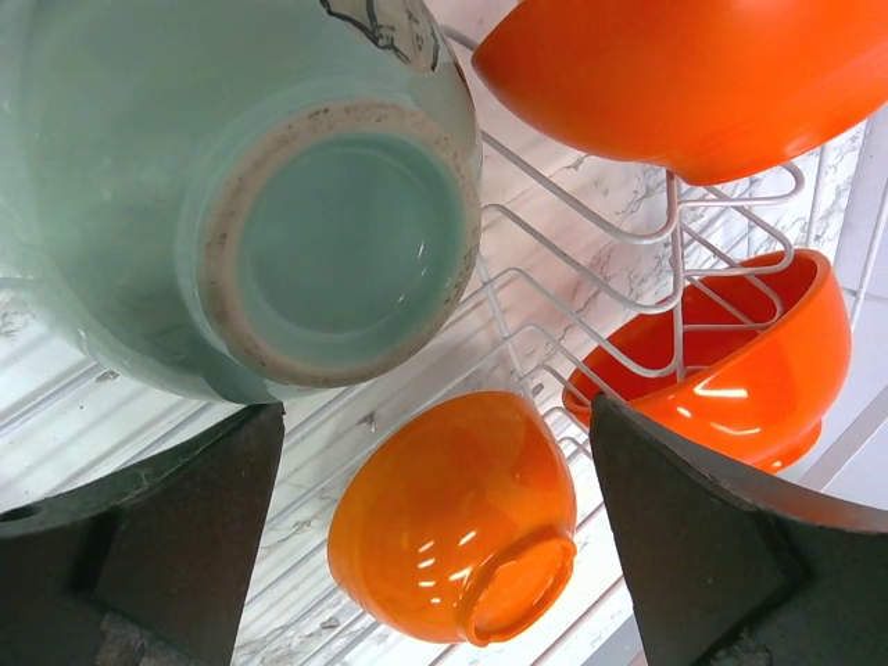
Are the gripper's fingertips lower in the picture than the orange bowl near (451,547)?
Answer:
no
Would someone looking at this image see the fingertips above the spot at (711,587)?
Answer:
yes
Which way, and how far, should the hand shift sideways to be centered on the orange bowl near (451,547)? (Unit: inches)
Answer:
0.2 inches to the right
